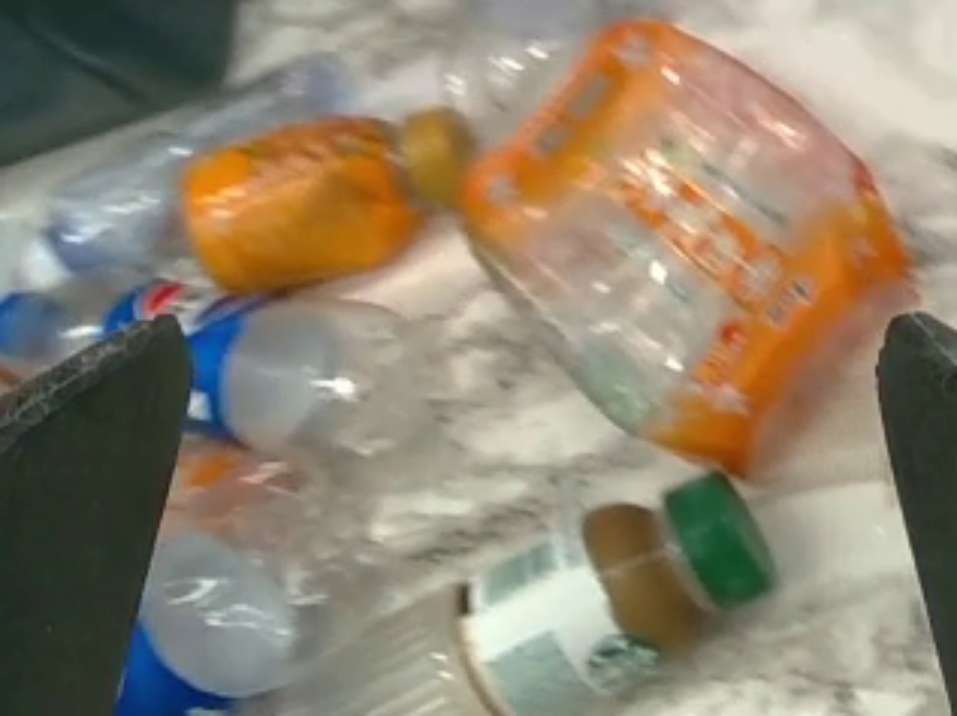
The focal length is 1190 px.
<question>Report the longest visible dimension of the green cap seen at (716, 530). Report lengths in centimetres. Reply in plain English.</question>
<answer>The object referred to as the green cap seen at (716, 530) is roughly 3.8 centimeters long.</answer>
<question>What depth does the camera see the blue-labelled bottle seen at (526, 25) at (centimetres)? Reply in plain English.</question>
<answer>Along the camera's viewing axis, the blue-labelled bottle seen at (526, 25) is 45.4 centimeters out.</answer>
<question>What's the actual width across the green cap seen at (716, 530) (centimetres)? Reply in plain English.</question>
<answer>To fit around the green cap seen at (716, 530), the fingers should spread 2.4 centimeters.</answer>
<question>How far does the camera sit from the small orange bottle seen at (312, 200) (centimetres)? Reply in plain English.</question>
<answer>Seen from the camera, the small orange bottle seen at (312, 200) lies at a depth of 46.3 centimeters.</answer>
